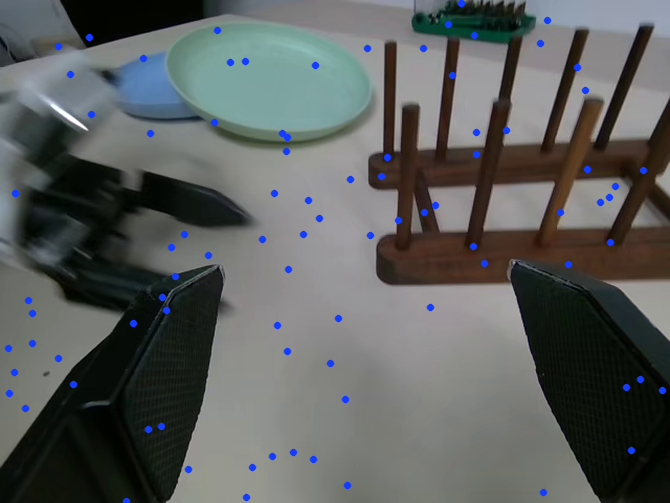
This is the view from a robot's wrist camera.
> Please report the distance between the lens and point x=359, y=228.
approx. 264 millimeters
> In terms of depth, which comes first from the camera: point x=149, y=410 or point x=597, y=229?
point x=149, y=410
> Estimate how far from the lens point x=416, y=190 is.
approx. 281 millimeters
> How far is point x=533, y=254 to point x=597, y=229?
approx. 43 millimeters
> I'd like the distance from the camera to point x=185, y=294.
approx. 79 millimeters
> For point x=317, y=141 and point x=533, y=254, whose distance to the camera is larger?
point x=317, y=141
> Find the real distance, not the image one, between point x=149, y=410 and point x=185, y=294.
approx. 23 millimeters
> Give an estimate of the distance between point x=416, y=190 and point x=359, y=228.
approx. 51 millimeters
